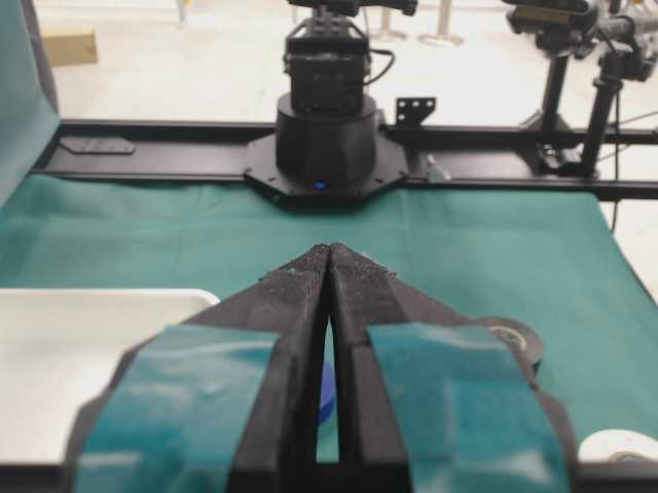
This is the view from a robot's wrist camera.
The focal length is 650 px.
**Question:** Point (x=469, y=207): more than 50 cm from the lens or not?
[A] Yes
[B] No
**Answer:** [A]

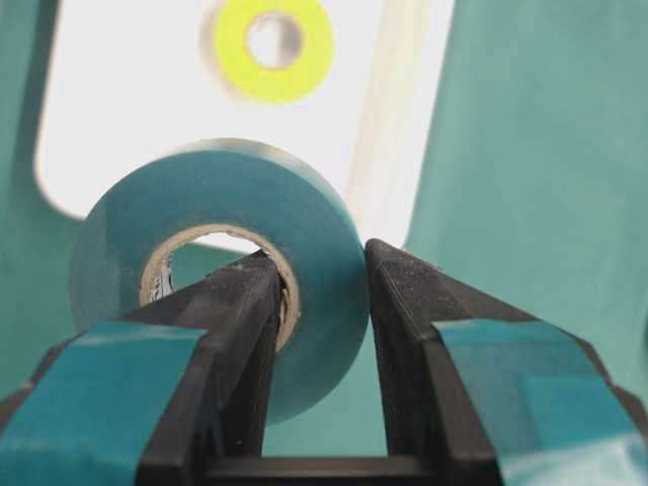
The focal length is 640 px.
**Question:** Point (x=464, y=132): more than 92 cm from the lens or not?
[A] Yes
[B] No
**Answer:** [B]

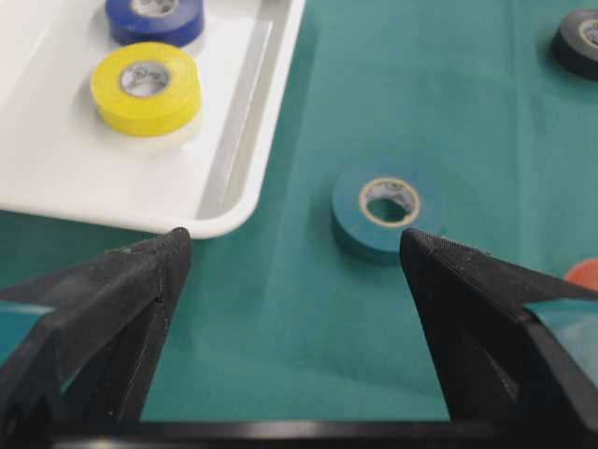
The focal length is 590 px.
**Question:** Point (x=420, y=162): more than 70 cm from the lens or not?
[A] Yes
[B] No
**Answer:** [B]

